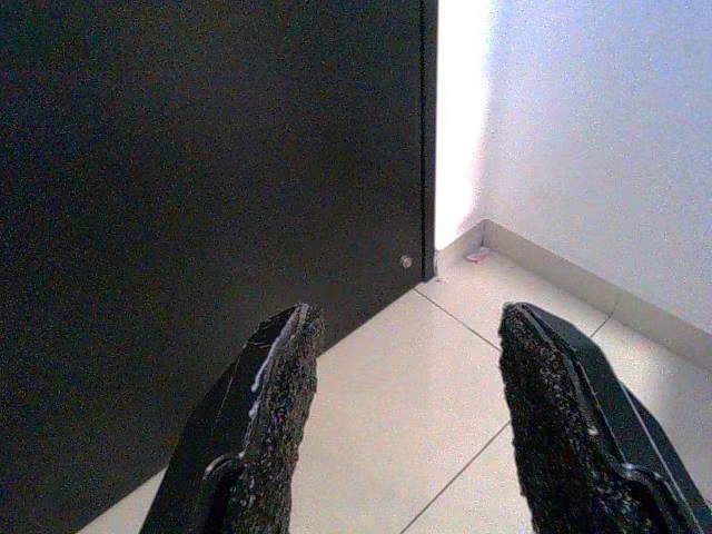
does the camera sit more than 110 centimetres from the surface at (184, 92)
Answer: nope
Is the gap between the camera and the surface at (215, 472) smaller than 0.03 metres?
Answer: nope
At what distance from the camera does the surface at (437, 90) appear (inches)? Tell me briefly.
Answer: From the viewpoint of this photo, the surface at (437, 90) is 35.1 inches away.
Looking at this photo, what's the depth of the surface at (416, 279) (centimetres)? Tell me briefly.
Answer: The distance between the lens and the surface at (416, 279) is 115.5 centimetres.
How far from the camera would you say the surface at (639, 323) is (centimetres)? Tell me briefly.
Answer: The distance from the camera to the surface at (639, 323) is 99.6 centimetres.
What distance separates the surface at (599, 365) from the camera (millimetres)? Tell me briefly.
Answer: The depth of the surface at (599, 365) is 79 millimetres.
